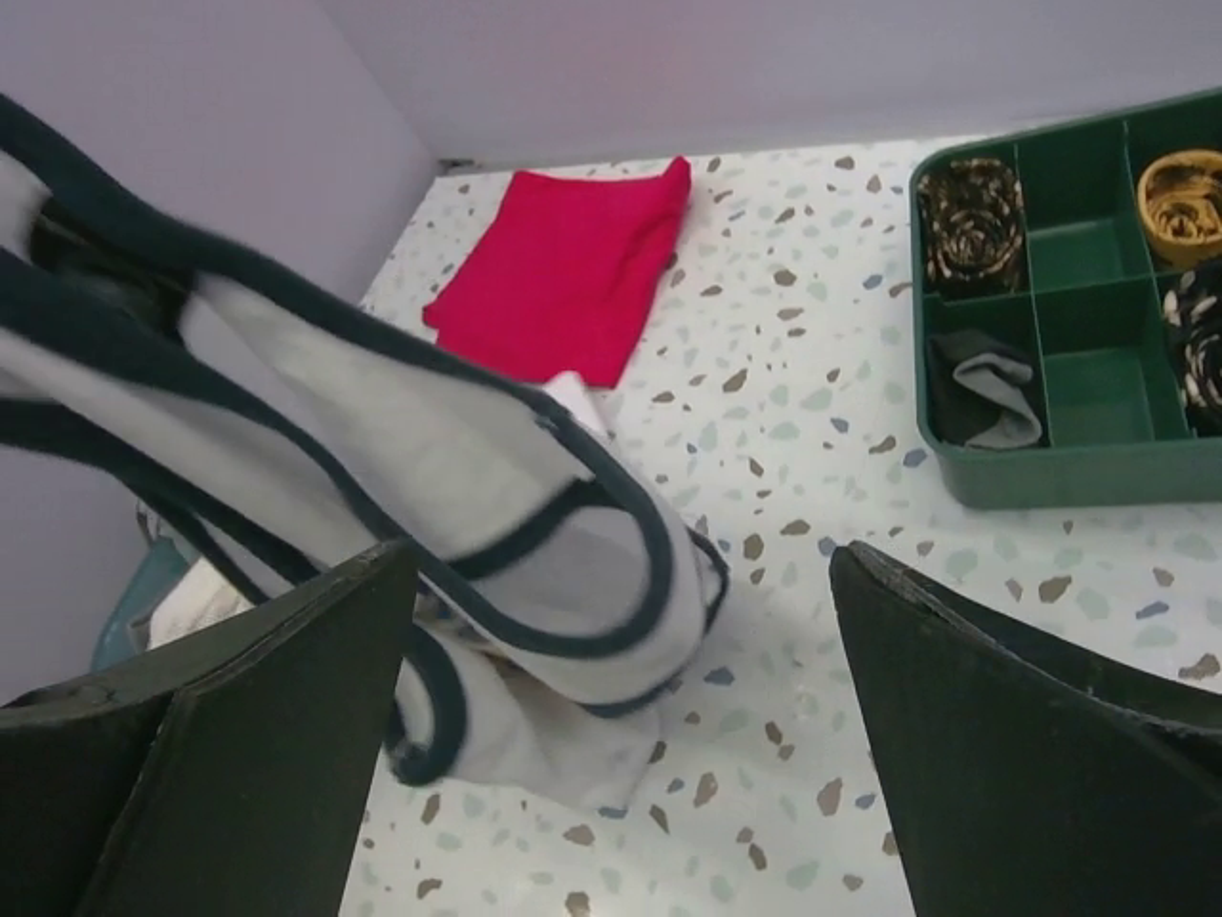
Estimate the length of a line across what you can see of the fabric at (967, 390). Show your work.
Actual size ≈ 5.6 cm
Endpoints: (929, 392), (1033, 389)
Apparent size = √((1033 - 929)² + (392 - 389)²) = 104 px
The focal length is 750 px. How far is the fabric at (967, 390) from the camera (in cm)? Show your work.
Distance from the camera = focal length × actual size / apparent size = 750 × 5.6 / 104 = 40.4 cm
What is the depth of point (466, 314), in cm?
73.3
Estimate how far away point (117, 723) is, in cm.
6.4
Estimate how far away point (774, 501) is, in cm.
51.6
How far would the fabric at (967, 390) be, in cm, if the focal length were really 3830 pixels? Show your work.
Distance from the camera = focal length × actual size / apparent size = 3830 × 5.6 / 104 = 206.2 cm
